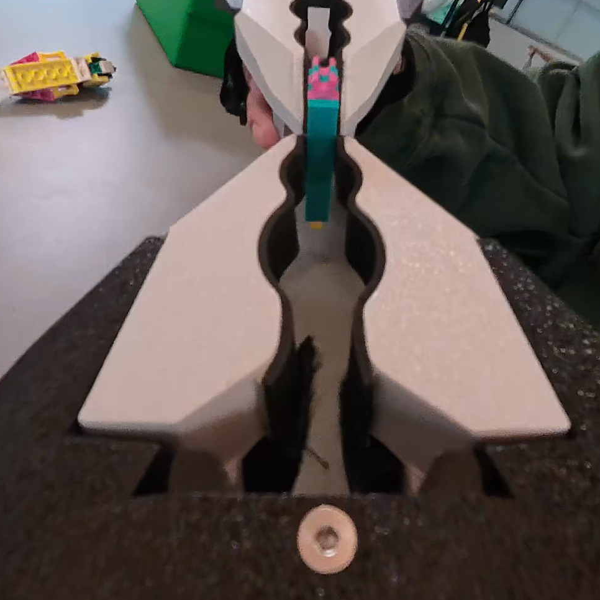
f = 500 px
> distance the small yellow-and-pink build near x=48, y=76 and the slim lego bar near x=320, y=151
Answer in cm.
Approx. 24.9 cm.
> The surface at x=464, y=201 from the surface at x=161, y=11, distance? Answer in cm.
Approx. 34.1 cm.
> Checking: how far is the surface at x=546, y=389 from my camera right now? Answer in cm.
Approx. 7.1 cm.
